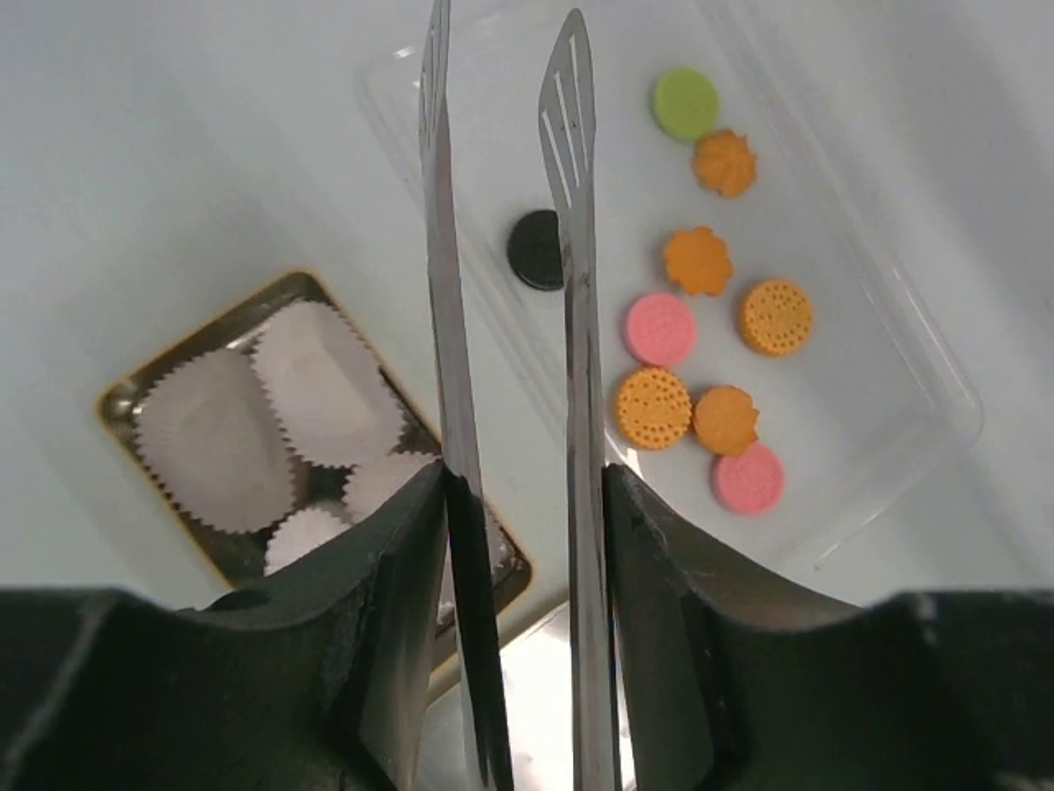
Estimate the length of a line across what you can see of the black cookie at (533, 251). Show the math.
Physical span ≈ 4.4 cm
Endpoints: (529, 212), (537, 289)
Span in the image = √((537 − 529)² + (289 − 212)²) = 77 px
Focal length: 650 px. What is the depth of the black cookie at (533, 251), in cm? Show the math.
Distance = focal length × physical span ÷ span in the image = 650 × 4.4 ÷ 77 = 37.1 cm
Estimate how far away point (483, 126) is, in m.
0.37
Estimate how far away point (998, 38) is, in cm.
46.7
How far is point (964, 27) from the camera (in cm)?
46.1
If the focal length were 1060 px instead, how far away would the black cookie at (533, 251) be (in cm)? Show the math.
Distance = focal length × physical span ÷ span in the image = 1060 × 4.4 ÷ 77 = 60.6 cm
